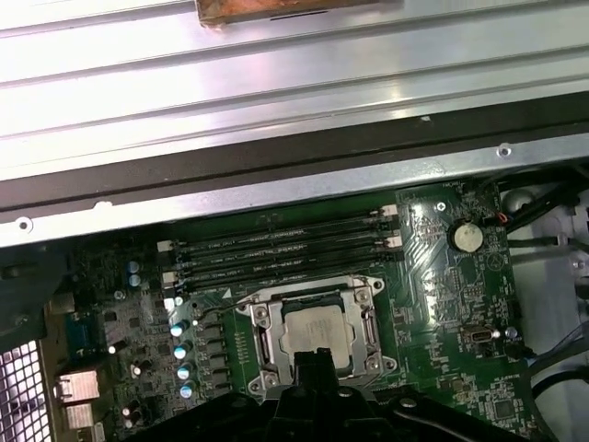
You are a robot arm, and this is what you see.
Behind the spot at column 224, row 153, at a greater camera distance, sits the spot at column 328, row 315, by 14.2 centimeters.
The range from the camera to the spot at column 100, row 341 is 24.8 centimeters.
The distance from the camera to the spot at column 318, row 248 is 25.0 centimeters.
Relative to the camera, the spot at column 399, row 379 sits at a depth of 25.0 centimeters.
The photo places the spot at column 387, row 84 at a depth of 27.9 centimeters.
